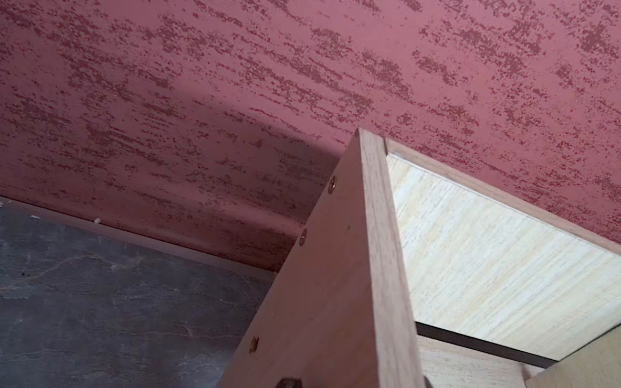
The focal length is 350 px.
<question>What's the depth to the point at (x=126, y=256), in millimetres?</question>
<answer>around 467 millimetres</answer>
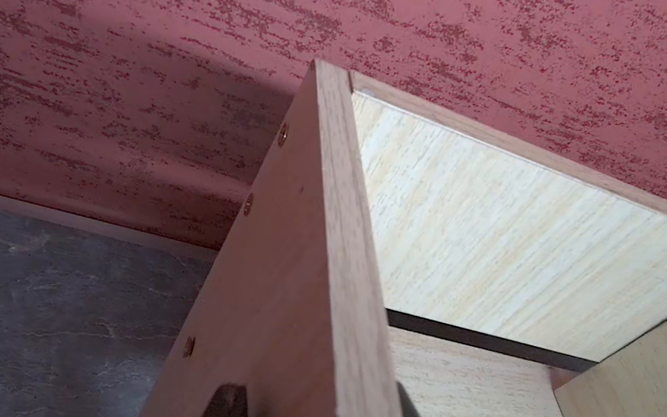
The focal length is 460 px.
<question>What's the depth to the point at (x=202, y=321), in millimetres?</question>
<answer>around 168 millimetres</answer>
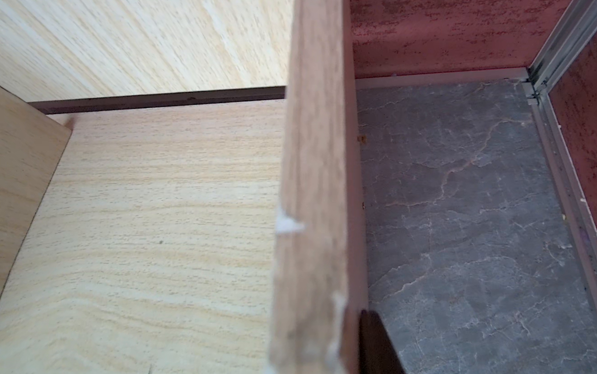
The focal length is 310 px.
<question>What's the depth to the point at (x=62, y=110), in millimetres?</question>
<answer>around 221 millimetres</answer>
